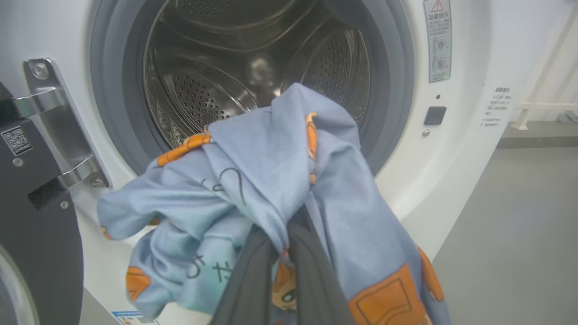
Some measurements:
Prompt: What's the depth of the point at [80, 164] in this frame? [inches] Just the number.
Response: 8.9

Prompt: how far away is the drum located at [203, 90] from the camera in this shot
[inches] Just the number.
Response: 22.9

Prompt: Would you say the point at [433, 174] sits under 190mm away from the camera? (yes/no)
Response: no

